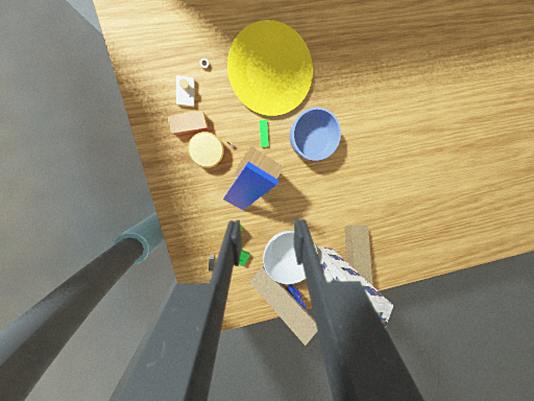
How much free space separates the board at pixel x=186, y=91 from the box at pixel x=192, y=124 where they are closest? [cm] 1.9 centimeters
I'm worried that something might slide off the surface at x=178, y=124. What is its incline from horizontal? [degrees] 0°
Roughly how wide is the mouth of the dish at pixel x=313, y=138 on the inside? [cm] 11.6 centimeters
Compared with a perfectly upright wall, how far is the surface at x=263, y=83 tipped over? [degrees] 90°
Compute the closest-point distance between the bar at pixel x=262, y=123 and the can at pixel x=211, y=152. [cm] 9.6 centimeters
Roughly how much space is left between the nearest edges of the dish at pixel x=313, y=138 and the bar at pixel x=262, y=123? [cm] 5.6 centimeters
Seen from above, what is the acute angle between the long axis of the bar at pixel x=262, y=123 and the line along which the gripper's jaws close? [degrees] 87°
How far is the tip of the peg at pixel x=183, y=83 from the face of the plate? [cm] 2.2 centimeters
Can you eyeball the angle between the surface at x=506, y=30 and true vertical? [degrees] 90°
